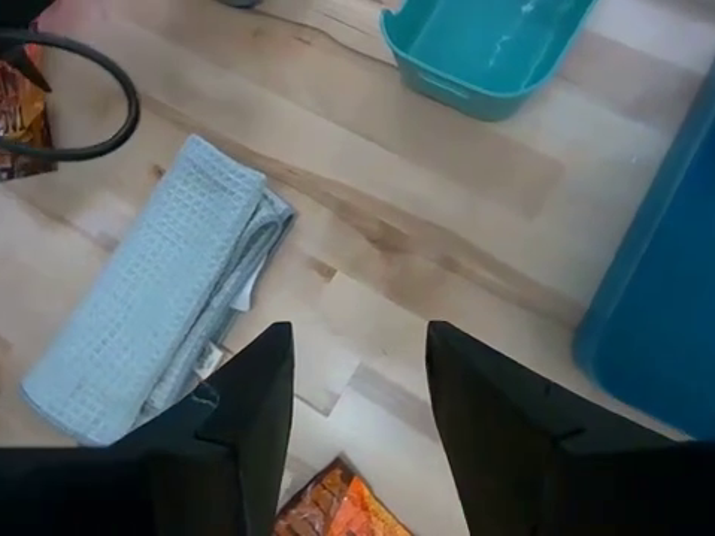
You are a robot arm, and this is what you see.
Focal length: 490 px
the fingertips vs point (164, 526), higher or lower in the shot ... higher
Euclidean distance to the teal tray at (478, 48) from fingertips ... 0.289 meters
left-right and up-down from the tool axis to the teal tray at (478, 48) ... right by 0.093 meters, up by 0.078 meters
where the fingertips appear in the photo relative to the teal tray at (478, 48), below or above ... below
